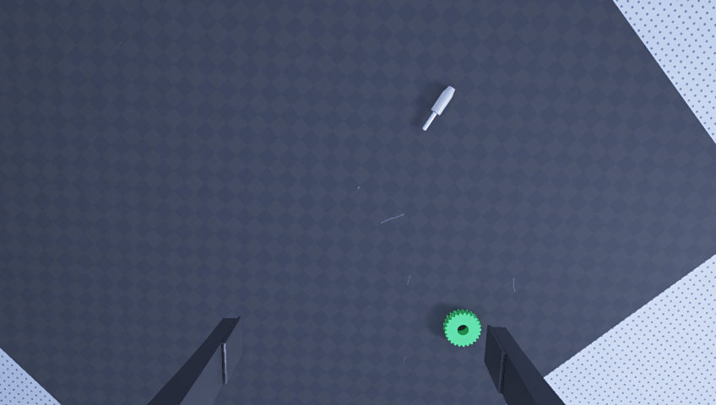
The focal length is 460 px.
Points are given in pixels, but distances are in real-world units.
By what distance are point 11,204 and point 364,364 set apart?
1.189 feet

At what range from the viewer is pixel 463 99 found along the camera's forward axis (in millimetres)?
403

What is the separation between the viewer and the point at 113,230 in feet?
1.42

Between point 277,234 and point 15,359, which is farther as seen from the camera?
point 15,359

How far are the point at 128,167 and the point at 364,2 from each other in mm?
254

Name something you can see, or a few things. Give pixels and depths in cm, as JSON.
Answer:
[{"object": "gear", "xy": [463, 334], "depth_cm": 43.6}, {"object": "plug", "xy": [440, 105], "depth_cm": 39.6}]

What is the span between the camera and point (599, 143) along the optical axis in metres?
0.41

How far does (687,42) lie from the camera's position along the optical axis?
49.25 inches

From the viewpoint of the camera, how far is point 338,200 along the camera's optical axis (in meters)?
0.42

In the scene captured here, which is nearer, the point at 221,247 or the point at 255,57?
the point at 255,57

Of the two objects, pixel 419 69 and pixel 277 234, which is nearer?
pixel 419 69

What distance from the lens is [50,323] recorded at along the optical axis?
0.45 meters

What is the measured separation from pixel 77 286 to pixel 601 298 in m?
0.50

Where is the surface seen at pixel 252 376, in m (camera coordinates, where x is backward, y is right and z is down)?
(-0.458, -0.104, 0.172)

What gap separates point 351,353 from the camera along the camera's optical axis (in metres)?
0.45

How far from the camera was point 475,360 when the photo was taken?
45.0 cm

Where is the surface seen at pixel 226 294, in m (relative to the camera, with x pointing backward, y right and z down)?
(-0.442, -0.125, 0.087)

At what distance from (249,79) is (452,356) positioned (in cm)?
31.9
